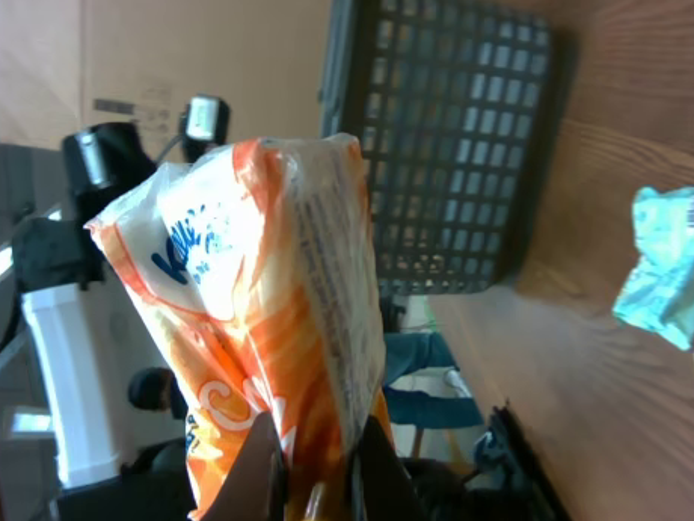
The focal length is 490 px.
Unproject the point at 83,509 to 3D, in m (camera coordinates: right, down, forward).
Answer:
(-0.230, 0.218, 0.419)

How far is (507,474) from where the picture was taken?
58.5cm

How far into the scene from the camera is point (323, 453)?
76 mm

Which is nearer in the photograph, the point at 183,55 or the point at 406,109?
the point at 406,109

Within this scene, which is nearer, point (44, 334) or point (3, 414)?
point (44, 334)

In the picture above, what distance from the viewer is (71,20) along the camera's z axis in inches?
31.29

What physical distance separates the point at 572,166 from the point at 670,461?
12.41 inches

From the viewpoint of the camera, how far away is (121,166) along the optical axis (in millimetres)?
440

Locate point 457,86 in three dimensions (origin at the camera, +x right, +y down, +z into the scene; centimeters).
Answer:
(12.3, -19.2, 54.4)

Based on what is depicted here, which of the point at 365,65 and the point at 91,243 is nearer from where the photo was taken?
the point at 91,243

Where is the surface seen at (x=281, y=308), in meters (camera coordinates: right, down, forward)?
(-0.010, 0.007, 0.072)

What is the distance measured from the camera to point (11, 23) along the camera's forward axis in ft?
2.590

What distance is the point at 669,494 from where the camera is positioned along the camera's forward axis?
15.30 inches

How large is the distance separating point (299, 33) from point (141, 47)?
0.269 meters

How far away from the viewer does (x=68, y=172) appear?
44.4 cm

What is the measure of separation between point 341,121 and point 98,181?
24.9 cm

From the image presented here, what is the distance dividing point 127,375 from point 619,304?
0.451m

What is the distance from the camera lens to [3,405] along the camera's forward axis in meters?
3.397

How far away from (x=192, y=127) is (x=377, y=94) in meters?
0.206

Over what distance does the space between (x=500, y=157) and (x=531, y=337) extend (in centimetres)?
22.4

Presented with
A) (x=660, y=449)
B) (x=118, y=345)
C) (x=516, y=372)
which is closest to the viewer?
(x=660, y=449)

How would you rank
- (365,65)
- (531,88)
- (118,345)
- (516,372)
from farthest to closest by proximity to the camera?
(516,372) → (531,88) → (365,65) → (118,345)

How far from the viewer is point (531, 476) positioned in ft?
1.832
